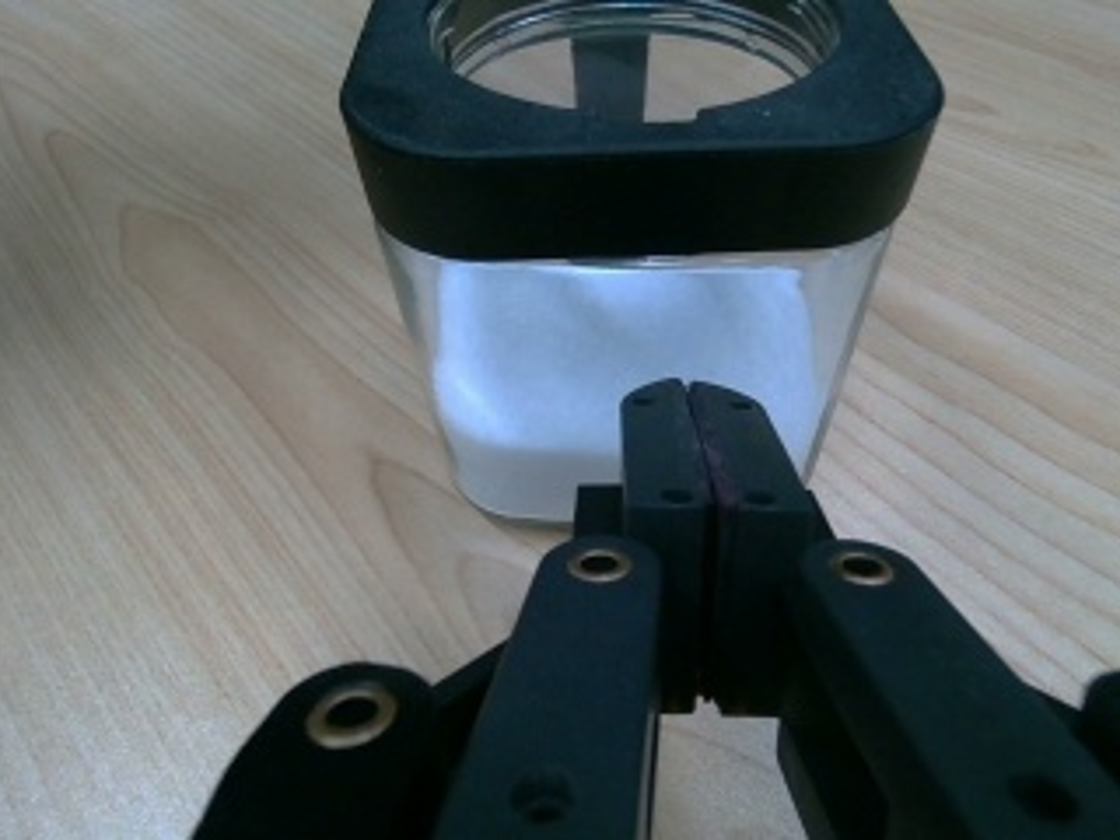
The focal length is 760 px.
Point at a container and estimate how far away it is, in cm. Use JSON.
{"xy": [642, 162], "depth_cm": 8.2}
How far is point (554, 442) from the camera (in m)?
0.124
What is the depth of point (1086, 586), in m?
0.137
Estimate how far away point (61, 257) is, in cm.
20.1
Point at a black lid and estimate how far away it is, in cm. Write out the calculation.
Position in the image: (505, 180)
Opposite edges: (348, 129), (929, 129)
Size in pixels = 929 - 348 = 581 px
True size: about 6.5 cm
Distance = focal length * true size / size in pixels = 760 * 6.5 / 581 = 8.5 cm
